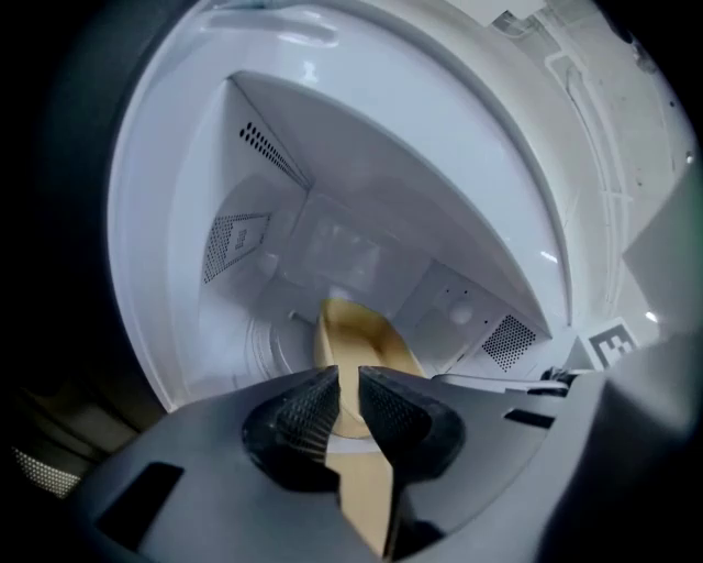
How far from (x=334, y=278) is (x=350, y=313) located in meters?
0.117

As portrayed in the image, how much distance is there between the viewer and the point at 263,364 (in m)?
0.154

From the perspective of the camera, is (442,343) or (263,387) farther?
(442,343)

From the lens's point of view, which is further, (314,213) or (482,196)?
(314,213)

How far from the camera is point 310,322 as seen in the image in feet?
0.831

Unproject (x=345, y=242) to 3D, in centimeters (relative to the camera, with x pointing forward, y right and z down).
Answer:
(31.4, -1.2, -7.8)

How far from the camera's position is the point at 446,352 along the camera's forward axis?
242 mm

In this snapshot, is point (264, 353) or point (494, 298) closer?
point (264, 353)

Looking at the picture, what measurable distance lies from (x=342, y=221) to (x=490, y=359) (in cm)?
32.3

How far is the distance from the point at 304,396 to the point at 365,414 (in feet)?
0.184

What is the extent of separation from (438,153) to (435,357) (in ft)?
0.989

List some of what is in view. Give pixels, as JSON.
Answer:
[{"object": "tan food container", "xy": [354, 344]}]

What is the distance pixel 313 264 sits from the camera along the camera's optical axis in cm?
32.4

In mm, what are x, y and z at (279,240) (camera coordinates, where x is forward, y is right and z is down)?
(276, -128, -76)

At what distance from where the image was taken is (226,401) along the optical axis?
5.0 centimetres

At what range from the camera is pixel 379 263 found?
338 millimetres

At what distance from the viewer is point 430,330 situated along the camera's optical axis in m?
0.291

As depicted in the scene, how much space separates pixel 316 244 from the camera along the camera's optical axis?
31.1 centimetres
